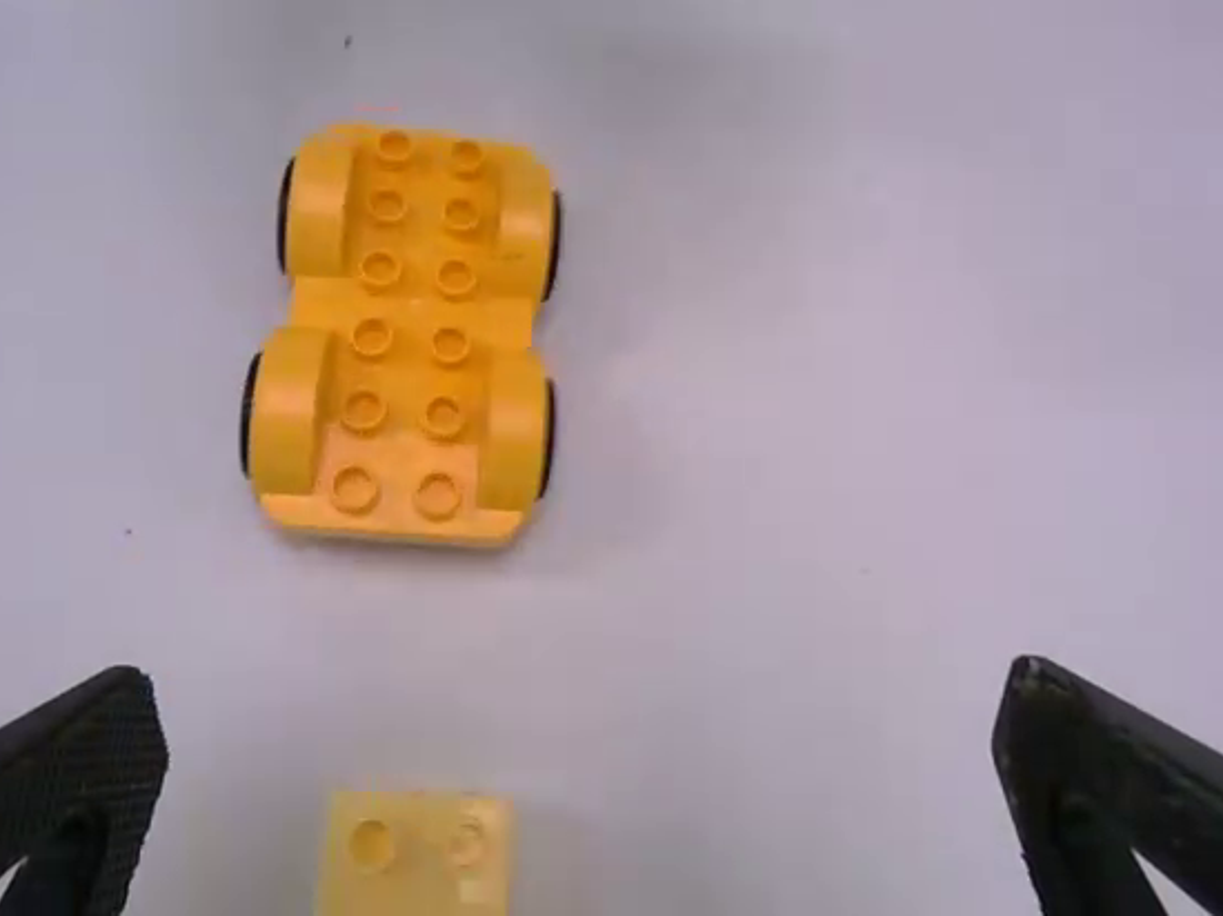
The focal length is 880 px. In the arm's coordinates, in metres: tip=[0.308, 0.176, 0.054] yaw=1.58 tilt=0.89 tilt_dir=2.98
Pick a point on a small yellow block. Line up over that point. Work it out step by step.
Small yellow block: at (416, 857)
Where the gripper would land: (486, 746)
Gap right in the picture ≈ -0.013 m
Gap up in the picture ≈ -0.018 m
Picture right, in the arm's axes = (cos(yaw), sin(yaw)) = (cos(1.58), sin(1.58)) = (-0.009, 1.000)
Picture up, in the arm's axes = (-sin(yaw), cos(yaw)) = (-1.000, -0.009)
Move = gap right × picture right + gap up × picture up = -0.013 × (-0.009, 1.000) + (-0.018) × (-1.000, -0.009) = (0.018, -0.013) m
Goal = tip + move = (0.308, 0.176) + (0.018, -0.013) = (0.326, 0.163) m
Distance to move = √(0.018² + (-0.013)²) = 0.022 m
Lined up already (within 0.02 m)? 0.022 ≥ 0.02, so no
